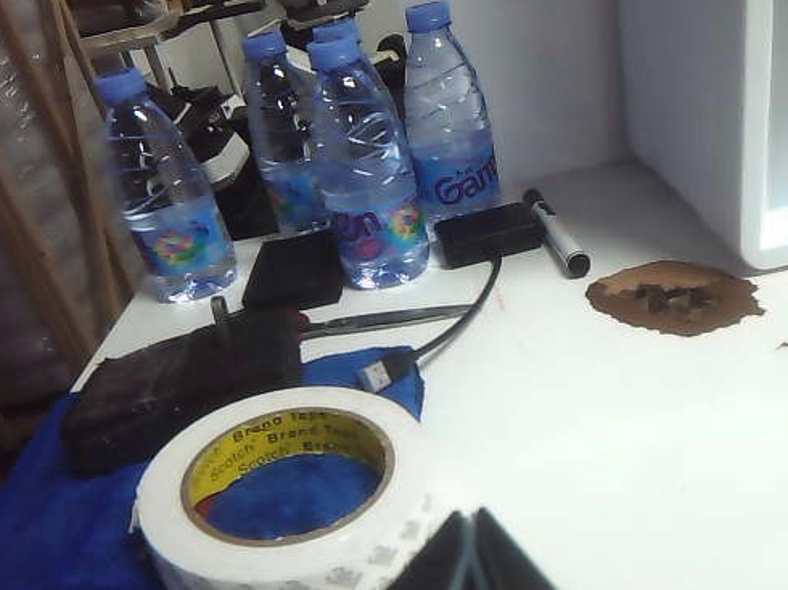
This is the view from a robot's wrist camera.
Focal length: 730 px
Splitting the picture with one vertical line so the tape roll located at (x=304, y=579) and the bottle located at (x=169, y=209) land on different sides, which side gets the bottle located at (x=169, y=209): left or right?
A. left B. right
A

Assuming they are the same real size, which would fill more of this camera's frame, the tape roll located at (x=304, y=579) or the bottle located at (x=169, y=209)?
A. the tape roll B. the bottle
A

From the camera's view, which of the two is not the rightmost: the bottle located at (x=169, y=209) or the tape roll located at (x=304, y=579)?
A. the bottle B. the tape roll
A

